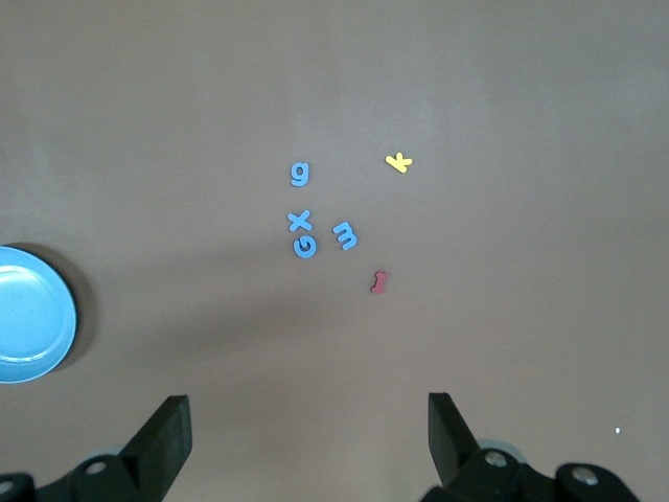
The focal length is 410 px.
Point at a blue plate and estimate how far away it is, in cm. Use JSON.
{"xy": [38, 313], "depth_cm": 57.6}
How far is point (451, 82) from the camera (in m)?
0.555
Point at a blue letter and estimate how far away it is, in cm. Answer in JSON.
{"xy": [300, 178], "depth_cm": 56.5}
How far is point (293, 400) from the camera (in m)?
0.622
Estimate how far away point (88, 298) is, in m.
0.583
